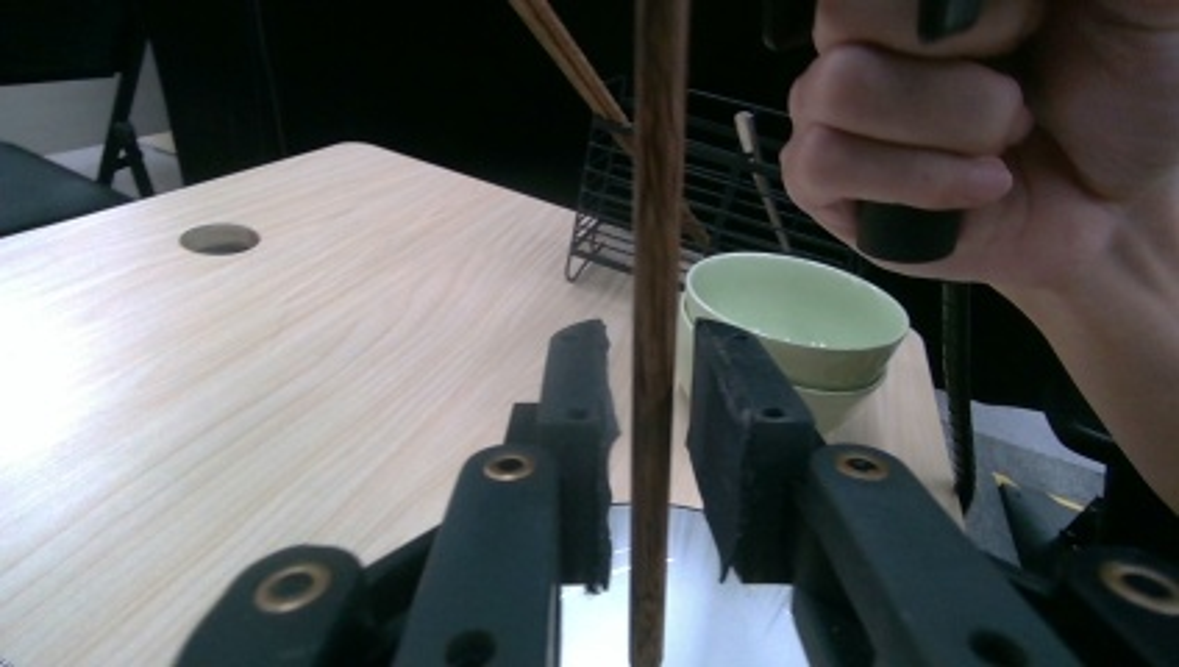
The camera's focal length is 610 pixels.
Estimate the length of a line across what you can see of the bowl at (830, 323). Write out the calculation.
True size ≈ 11.8 cm
Edge pixels: (692, 264), (886, 361)
Size in pixels = √((886 − 692)² + (361 − 264)²) = 217 px
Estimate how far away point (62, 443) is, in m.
0.263
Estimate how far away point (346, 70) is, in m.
1.297
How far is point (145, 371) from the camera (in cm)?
30.8
